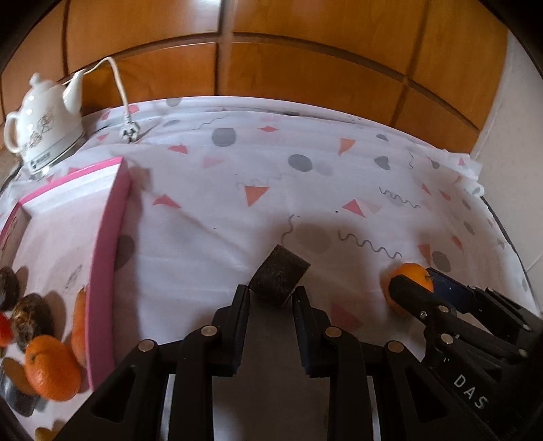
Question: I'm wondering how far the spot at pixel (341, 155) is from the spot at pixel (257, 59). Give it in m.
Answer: Looks like 0.243 meters.

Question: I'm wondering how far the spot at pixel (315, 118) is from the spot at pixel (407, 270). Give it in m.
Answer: Looks like 0.330 meters.

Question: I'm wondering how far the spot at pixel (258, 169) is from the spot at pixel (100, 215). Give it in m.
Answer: Looks like 0.171 meters.

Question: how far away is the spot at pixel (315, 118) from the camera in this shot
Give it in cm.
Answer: Maybe 34.3 centimeters.

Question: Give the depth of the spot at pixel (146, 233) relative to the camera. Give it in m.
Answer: About 0.141 meters.

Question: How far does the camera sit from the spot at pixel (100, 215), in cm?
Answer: It's about 14.2 centimeters away.

